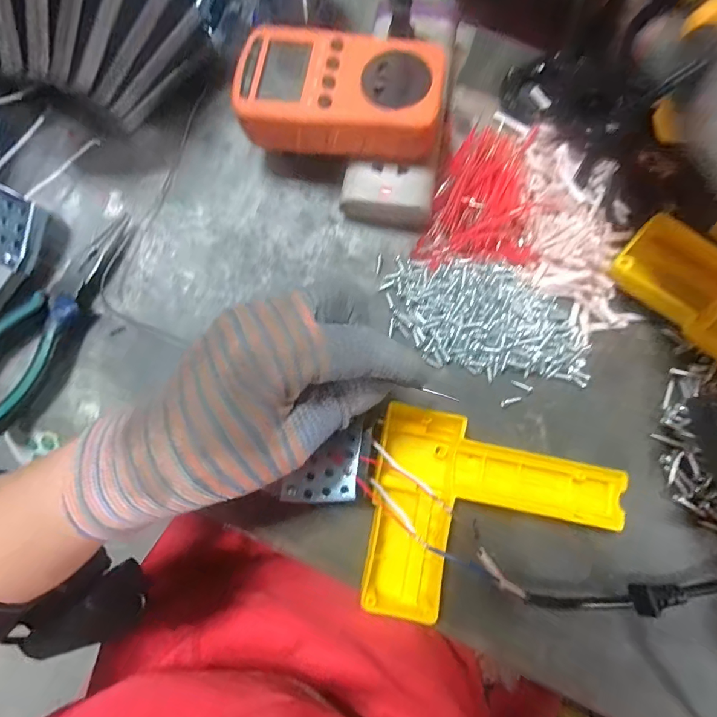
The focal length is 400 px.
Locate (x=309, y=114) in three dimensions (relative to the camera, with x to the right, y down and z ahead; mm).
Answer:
(-30, -149, 245)

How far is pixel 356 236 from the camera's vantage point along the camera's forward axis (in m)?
0.293

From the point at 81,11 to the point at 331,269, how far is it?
7.94 inches

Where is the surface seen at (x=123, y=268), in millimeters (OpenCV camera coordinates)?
(-165, -63, 281)

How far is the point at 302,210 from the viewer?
0.296m

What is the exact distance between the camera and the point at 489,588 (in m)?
0.252

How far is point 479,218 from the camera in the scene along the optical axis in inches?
11.04

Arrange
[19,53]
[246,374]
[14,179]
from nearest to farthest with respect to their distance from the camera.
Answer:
[246,374], [19,53], [14,179]

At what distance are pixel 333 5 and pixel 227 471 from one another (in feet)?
1.235

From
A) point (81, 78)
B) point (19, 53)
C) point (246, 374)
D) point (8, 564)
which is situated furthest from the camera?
point (81, 78)

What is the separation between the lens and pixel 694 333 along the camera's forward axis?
0.869ft

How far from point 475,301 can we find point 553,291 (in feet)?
0.197

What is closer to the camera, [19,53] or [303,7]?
[19,53]

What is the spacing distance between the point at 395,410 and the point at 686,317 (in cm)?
19.4

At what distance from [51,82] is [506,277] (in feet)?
1.029

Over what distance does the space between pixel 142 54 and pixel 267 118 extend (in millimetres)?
104

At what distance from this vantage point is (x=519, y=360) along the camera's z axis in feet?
0.883

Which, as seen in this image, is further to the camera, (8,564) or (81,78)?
(81,78)

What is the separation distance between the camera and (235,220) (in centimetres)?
29.3

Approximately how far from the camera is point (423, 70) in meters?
0.241

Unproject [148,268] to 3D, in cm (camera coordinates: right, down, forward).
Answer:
(-15.0, -6.4, 28.6)

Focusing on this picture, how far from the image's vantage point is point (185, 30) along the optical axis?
27.4cm
